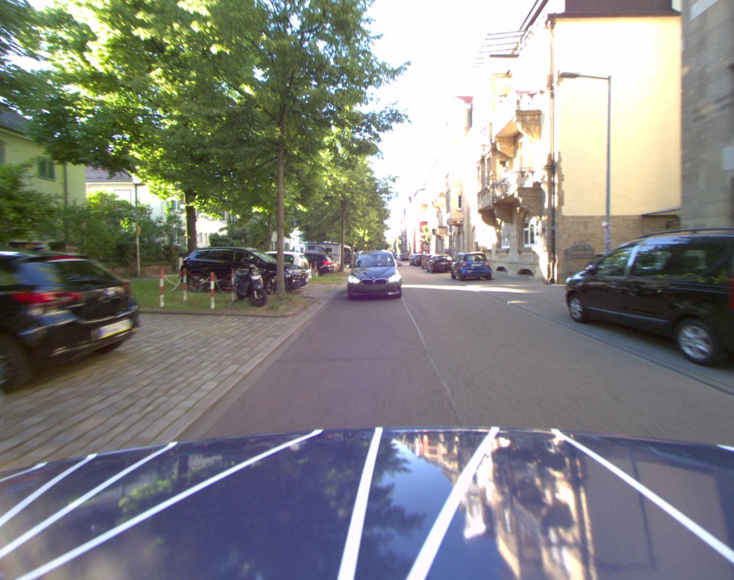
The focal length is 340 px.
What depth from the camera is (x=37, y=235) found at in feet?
45.5

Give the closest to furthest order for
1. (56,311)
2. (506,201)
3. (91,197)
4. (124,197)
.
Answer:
(56,311) < (506,201) < (91,197) < (124,197)

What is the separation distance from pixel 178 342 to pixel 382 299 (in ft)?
22.5

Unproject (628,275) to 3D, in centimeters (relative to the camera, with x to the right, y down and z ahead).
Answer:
(435, -24, 554)

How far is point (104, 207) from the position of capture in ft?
65.9

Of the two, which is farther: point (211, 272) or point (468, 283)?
point (468, 283)

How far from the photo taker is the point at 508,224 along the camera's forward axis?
19.0 meters

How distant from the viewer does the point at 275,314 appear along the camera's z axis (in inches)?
346

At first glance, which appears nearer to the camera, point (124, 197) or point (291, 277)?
point (291, 277)

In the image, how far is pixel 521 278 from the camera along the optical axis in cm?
1780

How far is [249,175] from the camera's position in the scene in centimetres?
986

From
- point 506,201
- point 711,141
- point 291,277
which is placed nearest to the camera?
point 711,141

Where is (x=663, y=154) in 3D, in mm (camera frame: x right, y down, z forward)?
(12954, -5925, 13965)

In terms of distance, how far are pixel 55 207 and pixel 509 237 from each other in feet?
71.6

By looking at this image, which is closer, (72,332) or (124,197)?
(72,332)

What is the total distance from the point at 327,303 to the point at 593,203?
1233 cm

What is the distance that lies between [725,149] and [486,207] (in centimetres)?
1332

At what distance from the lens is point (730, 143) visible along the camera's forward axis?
679 cm

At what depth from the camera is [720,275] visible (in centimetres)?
405

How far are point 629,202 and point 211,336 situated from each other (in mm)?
16967

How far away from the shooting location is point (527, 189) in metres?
15.9

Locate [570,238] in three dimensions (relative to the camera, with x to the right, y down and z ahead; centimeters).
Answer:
(899, -230, 1459)

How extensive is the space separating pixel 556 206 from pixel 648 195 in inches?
157
